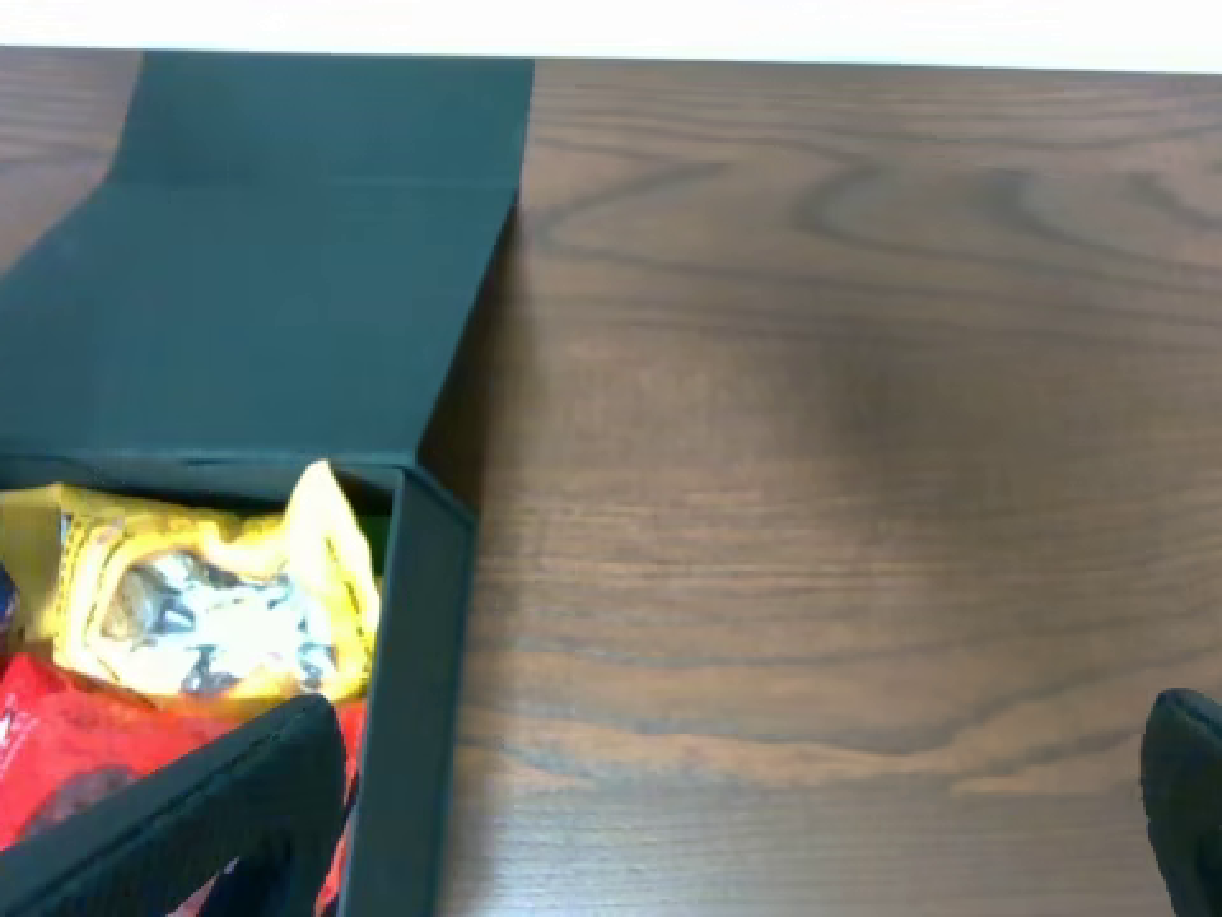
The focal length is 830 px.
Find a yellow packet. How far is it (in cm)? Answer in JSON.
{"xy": [204, 607], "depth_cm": 28.5}
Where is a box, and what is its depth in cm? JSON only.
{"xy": [210, 345], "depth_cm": 31.1}
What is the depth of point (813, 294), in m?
0.386
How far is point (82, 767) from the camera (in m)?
0.249
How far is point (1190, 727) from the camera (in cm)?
8.4
